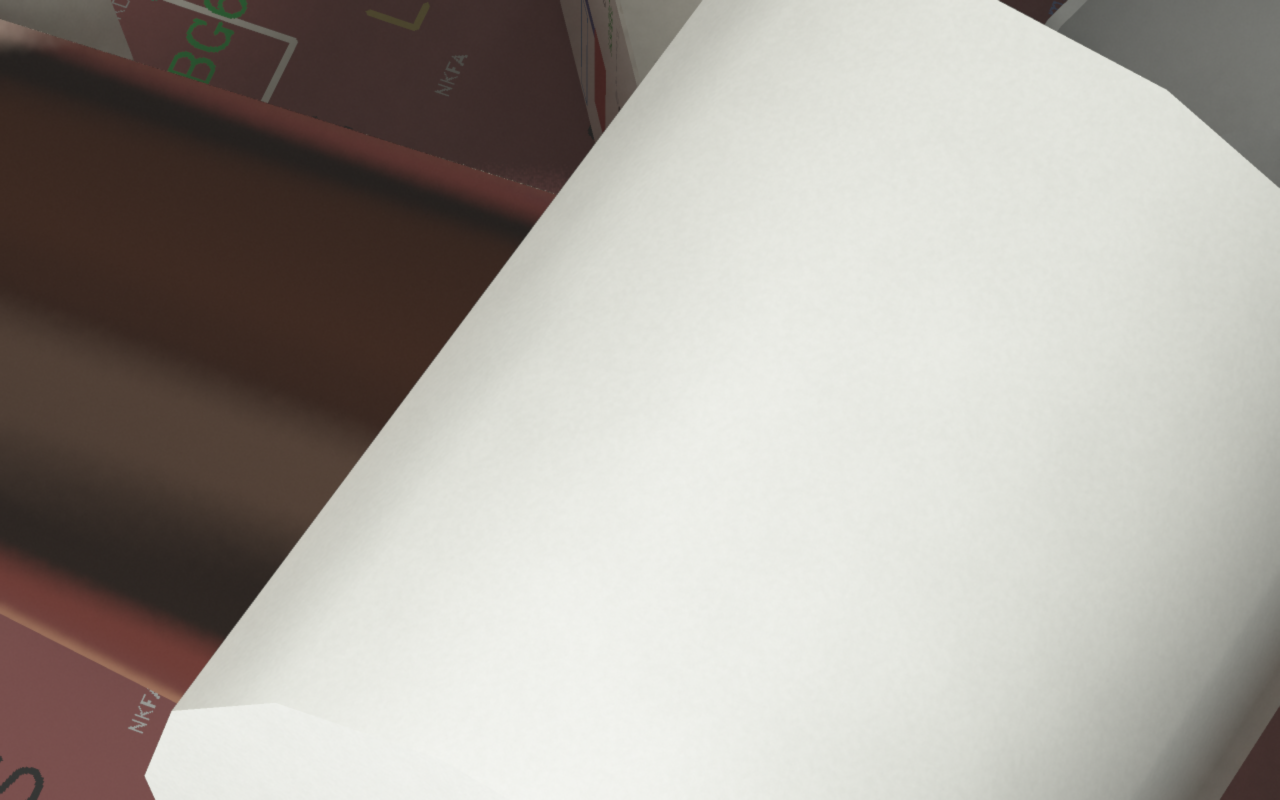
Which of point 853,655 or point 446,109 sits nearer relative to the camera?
point 853,655

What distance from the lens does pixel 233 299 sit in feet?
2.236

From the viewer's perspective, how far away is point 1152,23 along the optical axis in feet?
3.839

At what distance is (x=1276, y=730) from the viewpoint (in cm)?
111.9

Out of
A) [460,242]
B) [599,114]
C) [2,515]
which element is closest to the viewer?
[460,242]

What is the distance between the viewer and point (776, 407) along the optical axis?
595mm

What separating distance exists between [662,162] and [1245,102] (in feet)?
1.879

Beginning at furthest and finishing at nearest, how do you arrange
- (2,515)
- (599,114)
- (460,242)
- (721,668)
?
1. (599,114)
2. (2,515)
3. (460,242)
4. (721,668)

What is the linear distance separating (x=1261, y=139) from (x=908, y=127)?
0.578 m

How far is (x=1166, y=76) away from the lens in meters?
1.176

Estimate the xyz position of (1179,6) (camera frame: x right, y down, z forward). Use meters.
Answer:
(0.111, -0.081, 1.171)

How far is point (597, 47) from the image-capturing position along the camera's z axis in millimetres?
1148

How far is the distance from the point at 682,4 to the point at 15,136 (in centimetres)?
37.0

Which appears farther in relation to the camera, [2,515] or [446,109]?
[446,109]

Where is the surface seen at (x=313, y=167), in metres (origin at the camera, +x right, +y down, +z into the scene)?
(-0.040, -0.029, 0.703)

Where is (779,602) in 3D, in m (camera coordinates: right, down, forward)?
(0.014, 0.021, 0.584)

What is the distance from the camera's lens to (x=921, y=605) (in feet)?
1.932

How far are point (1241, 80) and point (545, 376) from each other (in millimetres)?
594

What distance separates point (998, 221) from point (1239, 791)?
0.521m

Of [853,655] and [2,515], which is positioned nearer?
[853,655]

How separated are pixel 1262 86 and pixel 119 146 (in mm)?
493

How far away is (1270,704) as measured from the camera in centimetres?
63.1

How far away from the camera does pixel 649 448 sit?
1.945 ft
